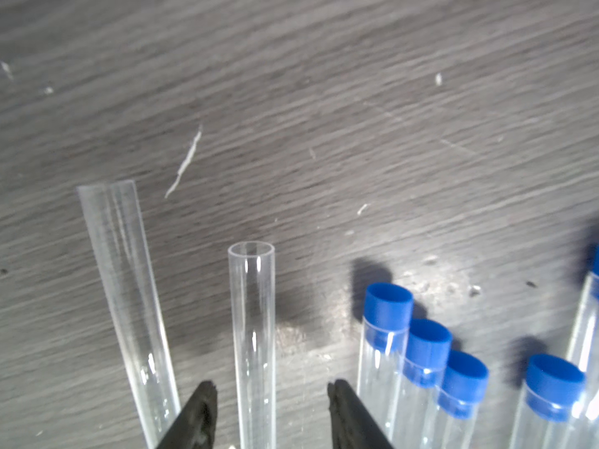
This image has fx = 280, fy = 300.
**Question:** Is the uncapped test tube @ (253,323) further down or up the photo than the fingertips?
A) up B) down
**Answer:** A

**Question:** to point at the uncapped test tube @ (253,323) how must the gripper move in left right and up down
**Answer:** 0.4 cm left; 1.5 cm up.

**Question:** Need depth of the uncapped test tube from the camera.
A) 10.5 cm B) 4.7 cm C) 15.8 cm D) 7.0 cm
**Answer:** A

